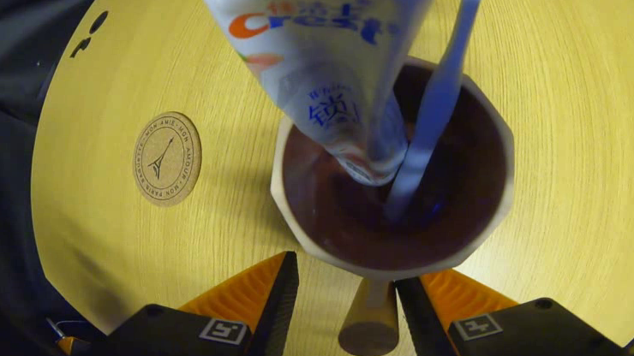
Q1. Do you think the spot at <116, 48> or the spot at <218, 103> is closer to the camera? Tell me briefly.
A1. Pretty sure it's the spot at <218, 103>.

Q2. Do you think the spot at <236, 184> or the spot at <278, 281> is closer to the camera? Tell me briefly.
A2. Pretty sure it's the spot at <278, 281>.

Q3. Say the depth of the spot at <203, 118>. In cm, please. Tell me briefly.
A3. Roughly 21 cm from the viewpoint.

Q4. the depth at the spot at <226, 263>? In cm, please. Tell me briefly.
A4. Approximately 20 cm.

